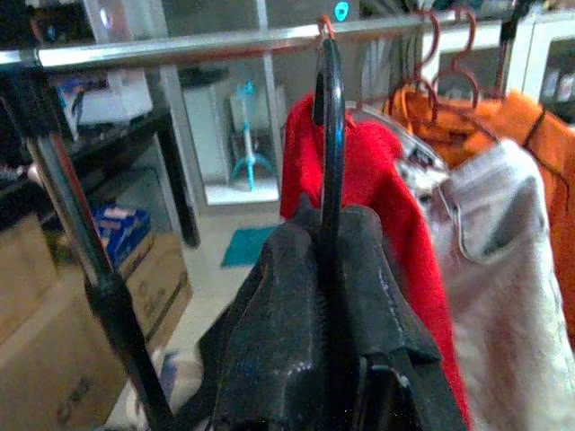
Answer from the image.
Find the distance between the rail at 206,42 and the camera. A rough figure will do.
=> Estimated at 29 centimeters.
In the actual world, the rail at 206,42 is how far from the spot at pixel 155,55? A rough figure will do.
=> Around 4 centimeters.
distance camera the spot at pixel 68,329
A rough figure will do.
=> Close to 81 centimeters.
